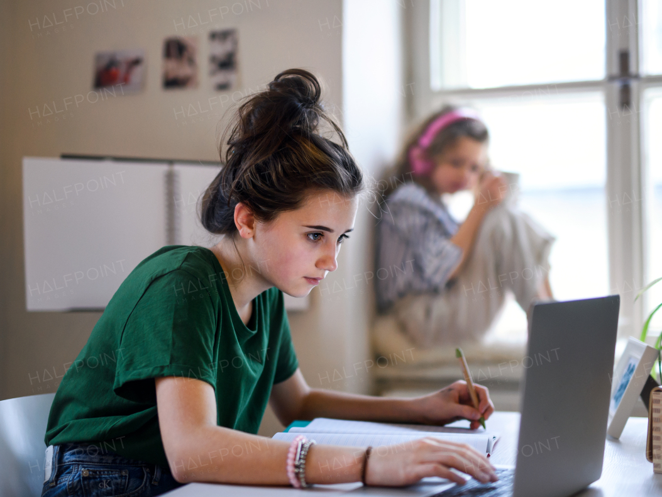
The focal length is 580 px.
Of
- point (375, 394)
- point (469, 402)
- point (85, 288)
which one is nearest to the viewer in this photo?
point (469, 402)

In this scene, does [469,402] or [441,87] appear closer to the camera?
[469,402]

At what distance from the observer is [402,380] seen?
6.53 ft

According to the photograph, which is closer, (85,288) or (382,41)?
(85,288)

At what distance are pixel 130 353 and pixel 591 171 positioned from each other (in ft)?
5.62

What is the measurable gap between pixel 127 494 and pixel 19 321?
1290mm

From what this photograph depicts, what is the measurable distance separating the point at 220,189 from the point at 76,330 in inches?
44.2

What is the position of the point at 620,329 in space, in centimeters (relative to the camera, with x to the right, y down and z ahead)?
(96, 27, 195)

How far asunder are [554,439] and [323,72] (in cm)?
139

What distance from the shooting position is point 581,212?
6.59ft

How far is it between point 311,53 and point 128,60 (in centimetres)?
62

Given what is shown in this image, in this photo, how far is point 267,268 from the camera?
1035 mm

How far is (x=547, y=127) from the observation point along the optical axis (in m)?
2.03

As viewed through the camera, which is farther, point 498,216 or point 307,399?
point 498,216

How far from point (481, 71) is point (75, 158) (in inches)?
56.0

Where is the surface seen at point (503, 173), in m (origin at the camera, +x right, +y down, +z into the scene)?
(0.57, -0.25, 1.94)

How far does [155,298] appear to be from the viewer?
87 centimetres

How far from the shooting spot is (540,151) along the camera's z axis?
204 cm

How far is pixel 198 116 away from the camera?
1887mm

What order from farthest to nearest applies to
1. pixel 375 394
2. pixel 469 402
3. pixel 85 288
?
pixel 375 394 → pixel 85 288 → pixel 469 402

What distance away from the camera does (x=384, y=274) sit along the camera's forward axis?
195cm

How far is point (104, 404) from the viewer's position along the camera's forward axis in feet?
3.10

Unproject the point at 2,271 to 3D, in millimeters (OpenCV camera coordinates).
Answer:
(-1117, 78, 1935)
